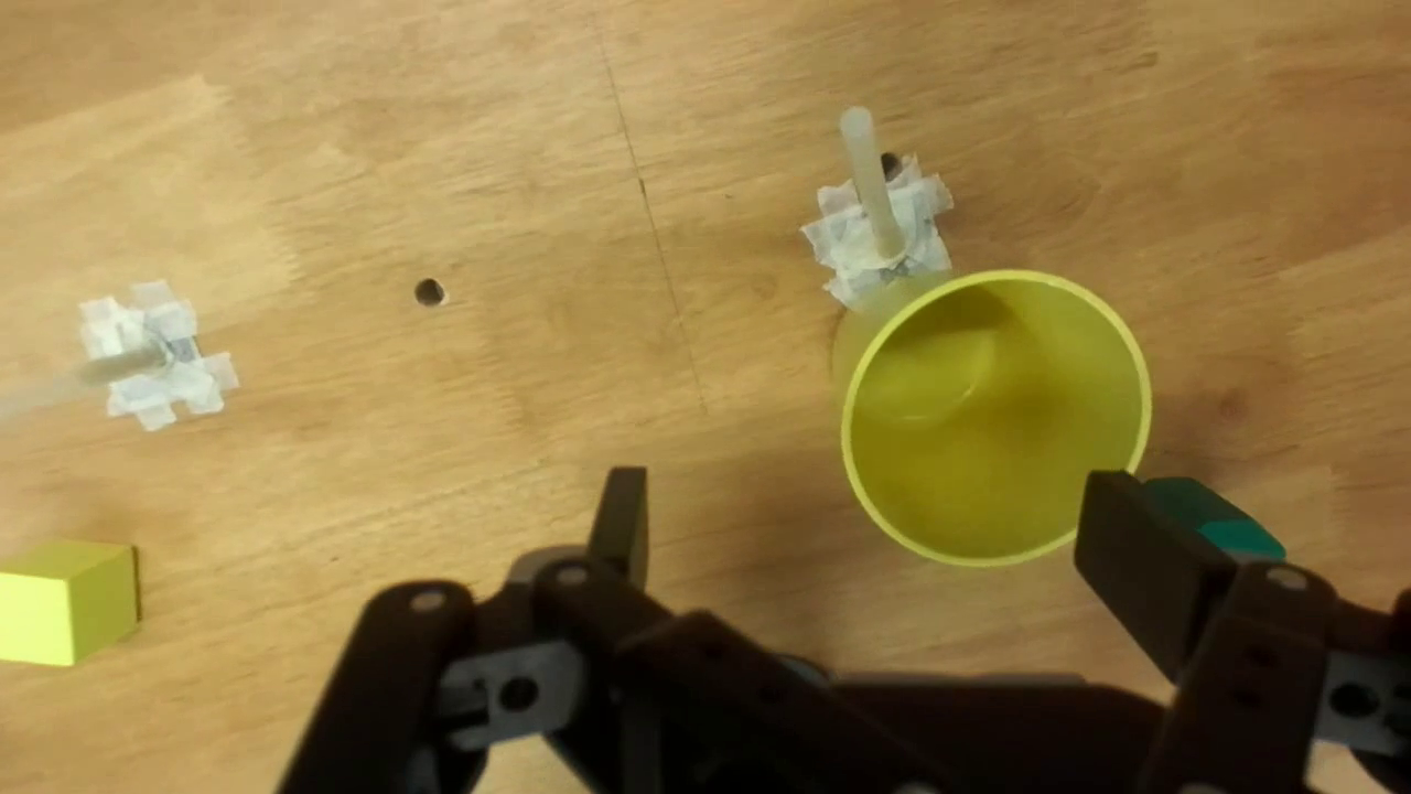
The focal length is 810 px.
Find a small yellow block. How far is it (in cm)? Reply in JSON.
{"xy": [71, 580], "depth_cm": 27.4}
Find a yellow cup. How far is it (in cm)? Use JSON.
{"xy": [992, 382], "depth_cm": 27.1}
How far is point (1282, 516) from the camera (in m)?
0.296
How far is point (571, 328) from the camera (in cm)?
27.4
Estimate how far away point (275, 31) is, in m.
0.248
